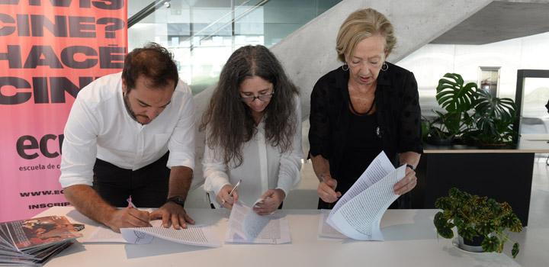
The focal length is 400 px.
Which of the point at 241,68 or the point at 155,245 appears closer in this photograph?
the point at 155,245

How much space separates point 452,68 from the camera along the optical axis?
23.0ft

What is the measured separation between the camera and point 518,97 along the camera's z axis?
415cm

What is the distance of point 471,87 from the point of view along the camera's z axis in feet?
12.0

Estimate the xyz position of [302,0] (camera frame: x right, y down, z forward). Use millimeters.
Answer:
(217, -1039, 3107)

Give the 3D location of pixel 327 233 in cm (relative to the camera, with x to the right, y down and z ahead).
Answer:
(19, 36, 144)

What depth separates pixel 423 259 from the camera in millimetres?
1236

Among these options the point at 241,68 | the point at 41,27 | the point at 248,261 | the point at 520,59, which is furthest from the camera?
the point at 520,59

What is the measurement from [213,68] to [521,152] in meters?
2.87

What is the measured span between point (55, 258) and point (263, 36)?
2317 millimetres

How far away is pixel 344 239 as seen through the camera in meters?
1.39

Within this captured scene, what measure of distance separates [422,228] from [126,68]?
128cm

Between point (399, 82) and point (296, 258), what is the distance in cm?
100

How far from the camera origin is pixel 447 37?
558 cm

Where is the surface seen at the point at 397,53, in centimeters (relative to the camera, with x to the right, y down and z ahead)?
(92, -60, 297)

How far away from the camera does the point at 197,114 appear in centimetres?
307

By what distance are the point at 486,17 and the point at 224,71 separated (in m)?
2.92

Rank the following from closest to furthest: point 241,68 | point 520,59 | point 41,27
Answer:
point 241,68
point 41,27
point 520,59

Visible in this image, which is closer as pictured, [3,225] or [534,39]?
[3,225]

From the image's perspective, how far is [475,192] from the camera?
3613 millimetres

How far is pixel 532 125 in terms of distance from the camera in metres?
7.03

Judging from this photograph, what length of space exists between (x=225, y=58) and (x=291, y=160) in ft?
5.47

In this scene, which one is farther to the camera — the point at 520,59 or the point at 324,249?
the point at 520,59
